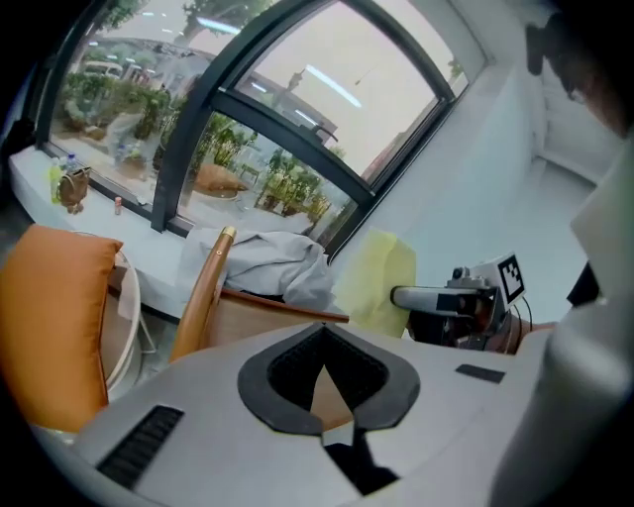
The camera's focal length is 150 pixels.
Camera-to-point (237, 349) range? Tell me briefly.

Close to 2.6 in.

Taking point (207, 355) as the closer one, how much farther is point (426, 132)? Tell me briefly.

About 19.8 in.

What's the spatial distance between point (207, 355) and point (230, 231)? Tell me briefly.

10.0 in

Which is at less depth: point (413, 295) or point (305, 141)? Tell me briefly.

Point (413, 295) is in front.

